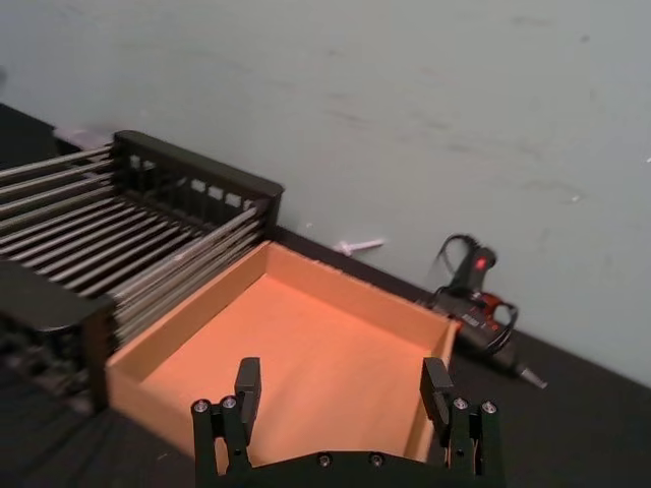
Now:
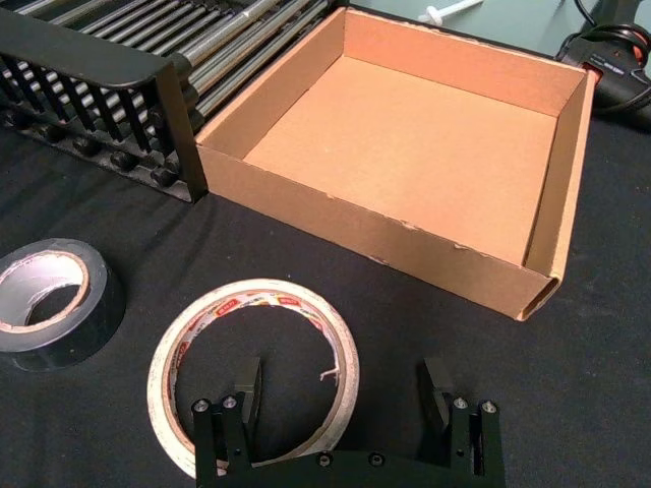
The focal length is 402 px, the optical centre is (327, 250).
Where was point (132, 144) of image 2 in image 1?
[48, 353]
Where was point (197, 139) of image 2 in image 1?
[107, 363]
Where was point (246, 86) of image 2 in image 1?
[168, 309]
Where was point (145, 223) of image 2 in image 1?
[35, 436]
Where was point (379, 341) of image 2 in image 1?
out of view
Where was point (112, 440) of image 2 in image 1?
out of view
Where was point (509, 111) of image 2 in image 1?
[394, 342]
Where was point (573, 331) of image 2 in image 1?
out of view
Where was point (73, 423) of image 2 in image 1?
out of view
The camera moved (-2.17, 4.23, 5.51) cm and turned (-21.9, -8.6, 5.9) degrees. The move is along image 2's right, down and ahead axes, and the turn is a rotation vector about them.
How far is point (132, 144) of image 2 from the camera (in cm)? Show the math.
Same point in image 1: (48, 353)
Lens distortion: small
Corrected for the turn = (48, 353) rotated by (21.9, 8.6, -5.9) degrees = (140, 217)
Disparity in y = 217 - 144 = 73 px
Pixels from centre = 217 - 250 = -33 px
Depth = (focal length × move down - pixels from centre × move ahead) / disparity = (402 × 4.23 - (-33) × 5.51) / 73 = (1700.46 - (-181.83)) / 73 = 1882.29 / 73 = 25.8 cm
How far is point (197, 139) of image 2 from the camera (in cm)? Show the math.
Same point in image 1: (107, 363)
Lens distortion: small
Corrected for the turn = (107, 363) rotated by (21.9, 8.6, -5.9) degrees = (191, 221)
Disparity in y = 221 - 139 = 82 px
Pixels from centre = 221 - 250 = -29 px
Depth = (focal length × move down - pixels from centre × move ahead) / disparity = (402 × 4.23 - (-29) × 5.51) / 82 = (1700.46 - (-159.79)) / 82 = 1860.25 / 82 = 22.7 cm
